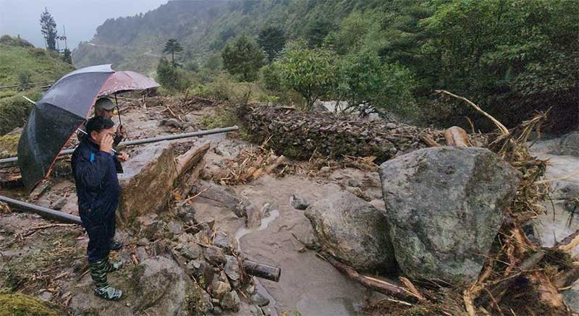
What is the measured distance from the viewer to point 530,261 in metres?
3.64

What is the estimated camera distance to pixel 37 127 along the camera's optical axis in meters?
2.27

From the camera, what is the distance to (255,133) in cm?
992

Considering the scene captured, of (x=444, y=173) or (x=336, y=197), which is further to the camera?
(x=336, y=197)

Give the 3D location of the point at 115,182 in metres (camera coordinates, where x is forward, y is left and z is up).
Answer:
(2.64, 1.57, -0.22)

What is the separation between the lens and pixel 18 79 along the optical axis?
29.0 meters

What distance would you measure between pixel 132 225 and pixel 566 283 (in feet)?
18.3

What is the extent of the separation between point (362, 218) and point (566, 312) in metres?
2.44

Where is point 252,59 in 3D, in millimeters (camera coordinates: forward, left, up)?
(28500, 3547, 9553)

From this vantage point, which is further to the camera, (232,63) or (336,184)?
(232,63)

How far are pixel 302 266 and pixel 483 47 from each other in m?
12.7

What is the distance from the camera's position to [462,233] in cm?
365

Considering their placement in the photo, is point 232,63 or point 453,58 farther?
point 232,63

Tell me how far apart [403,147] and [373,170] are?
1.04 metres

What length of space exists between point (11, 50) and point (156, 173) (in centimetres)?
5259

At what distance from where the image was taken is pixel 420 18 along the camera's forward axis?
15766 mm

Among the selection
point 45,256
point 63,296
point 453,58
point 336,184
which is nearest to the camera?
point 63,296

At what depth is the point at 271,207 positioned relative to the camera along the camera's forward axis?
6.02m

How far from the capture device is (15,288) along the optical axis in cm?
271

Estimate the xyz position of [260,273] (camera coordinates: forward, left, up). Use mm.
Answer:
(3828, 382, -1510)

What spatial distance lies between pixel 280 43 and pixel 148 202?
4045 cm

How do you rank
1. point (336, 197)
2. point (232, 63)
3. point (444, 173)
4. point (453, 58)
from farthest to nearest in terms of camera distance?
point (232, 63) → point (453, 58) → point (336, 197) → point (444, 173)

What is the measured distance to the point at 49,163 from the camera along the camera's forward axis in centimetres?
220
